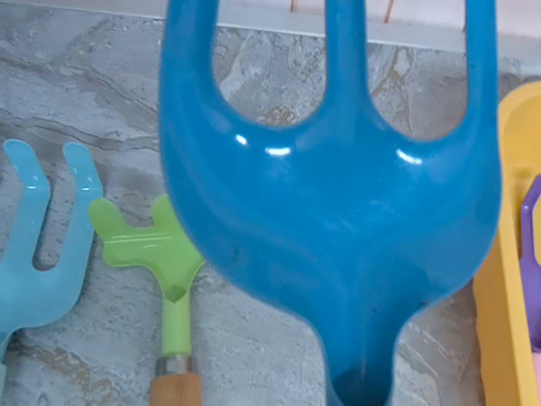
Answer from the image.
Q1. Quick one: the spot at pixel (146,150) or the spot at pixel (281,11), which is farther out from the camera? Reply in plain English.
A1. When the spot at pixel (281,11) and the spot at pixel (146,150) are compared by camera distance, the farther is the spot at pixel (281,11).

